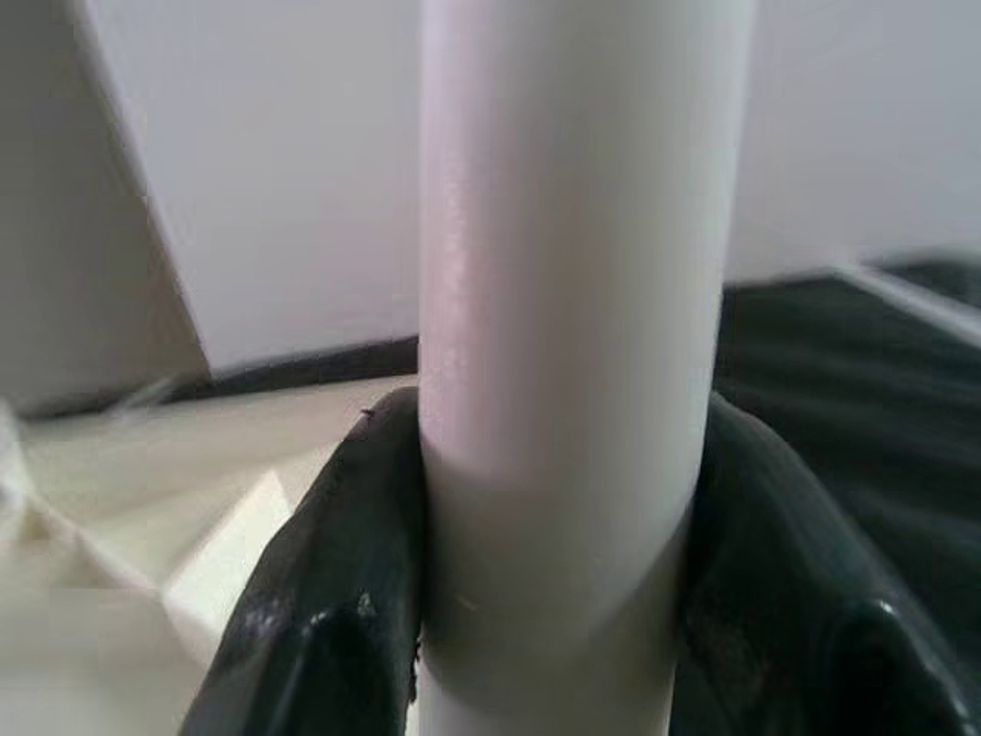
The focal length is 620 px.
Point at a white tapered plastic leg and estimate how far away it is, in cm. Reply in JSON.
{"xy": [584, 118], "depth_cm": 5.7}
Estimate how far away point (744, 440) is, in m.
0.07
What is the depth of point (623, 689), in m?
0.07
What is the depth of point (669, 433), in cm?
6.4
